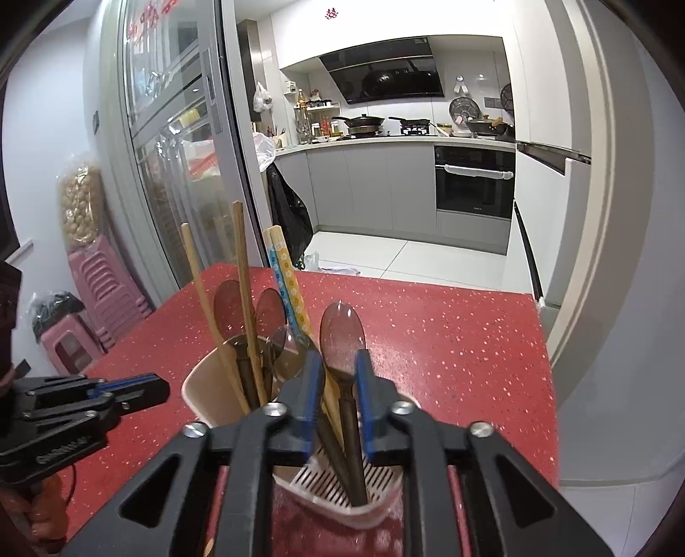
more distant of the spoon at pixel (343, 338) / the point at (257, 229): the point at (257, 229)
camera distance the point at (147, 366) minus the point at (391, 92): -1341 millimetres
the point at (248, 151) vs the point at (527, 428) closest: the point at (527, 428)
